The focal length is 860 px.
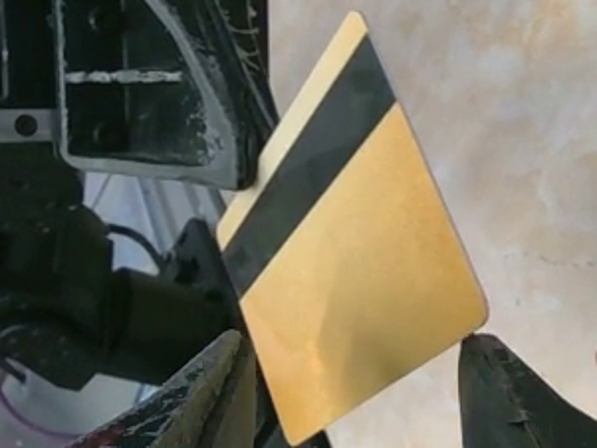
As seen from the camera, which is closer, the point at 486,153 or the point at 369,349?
the point at 369,349

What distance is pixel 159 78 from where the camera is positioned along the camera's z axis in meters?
0.209

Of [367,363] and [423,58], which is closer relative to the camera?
[367,363]

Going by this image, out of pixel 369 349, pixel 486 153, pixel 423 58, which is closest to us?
pixel 369 349

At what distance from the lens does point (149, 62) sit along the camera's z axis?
220mm

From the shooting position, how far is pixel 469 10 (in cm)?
41.0

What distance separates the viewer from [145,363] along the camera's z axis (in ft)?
1.595

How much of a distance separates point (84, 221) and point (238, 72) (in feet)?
0.979

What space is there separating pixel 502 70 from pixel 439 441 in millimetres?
163

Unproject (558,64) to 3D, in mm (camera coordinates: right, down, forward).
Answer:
(108, -66, 346)

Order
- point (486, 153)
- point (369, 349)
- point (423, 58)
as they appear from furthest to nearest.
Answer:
1. point (423, 58)
2. point (486, 153)
3. point (369, 349)

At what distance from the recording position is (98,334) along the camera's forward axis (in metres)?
0.459

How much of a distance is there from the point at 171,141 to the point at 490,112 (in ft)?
0.670

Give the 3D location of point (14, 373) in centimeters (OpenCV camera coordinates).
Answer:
(-26.1, 13.9, 82.4)

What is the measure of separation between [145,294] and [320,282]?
0.340 meters

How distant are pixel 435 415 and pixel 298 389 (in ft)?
0.601

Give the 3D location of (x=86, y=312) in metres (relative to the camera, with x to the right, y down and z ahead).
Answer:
(-0.107, 0.045, 0.448)

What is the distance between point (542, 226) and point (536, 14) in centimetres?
10.2

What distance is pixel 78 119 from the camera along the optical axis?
23.4cm

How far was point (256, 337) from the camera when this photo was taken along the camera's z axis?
0.192 metres

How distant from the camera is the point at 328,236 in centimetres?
15.7

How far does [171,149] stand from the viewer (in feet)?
0.682

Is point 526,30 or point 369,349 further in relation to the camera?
point 526,30
